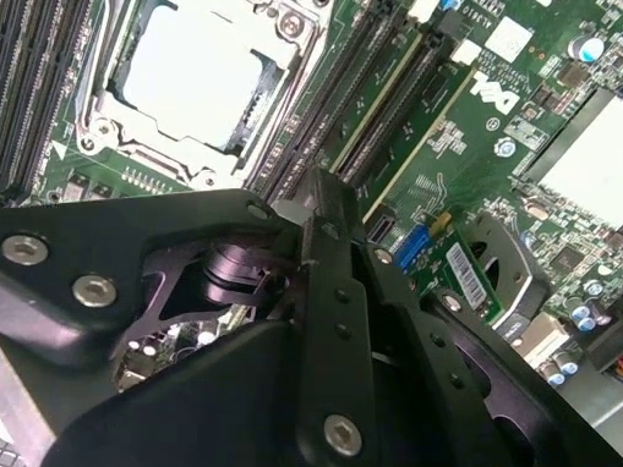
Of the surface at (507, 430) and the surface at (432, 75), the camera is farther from the surface at (432, 75).
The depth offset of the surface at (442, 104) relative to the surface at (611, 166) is -3.1 cm.
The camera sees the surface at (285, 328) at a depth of 9.0 cm.
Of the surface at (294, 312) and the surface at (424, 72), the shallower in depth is the surface at (294, 312).
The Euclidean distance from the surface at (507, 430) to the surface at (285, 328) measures 5.5 cm.
